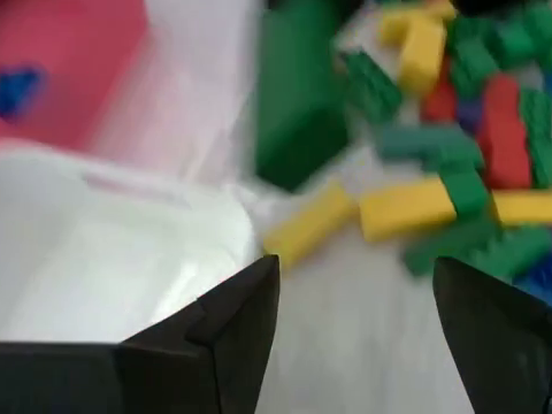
depth of the point at x=493, y=167 - 26.6 cm
the point at x=373, y=37 camera distance - 34.9 cm
the point at x=48, y=170 or the point at x=466, y=94 in front - The point at x=48, y=170
the point at x=40, y=32 range from camera - 32.1 cm
the point at x=89, y=307 depth from viewpoint - 24.0 cm
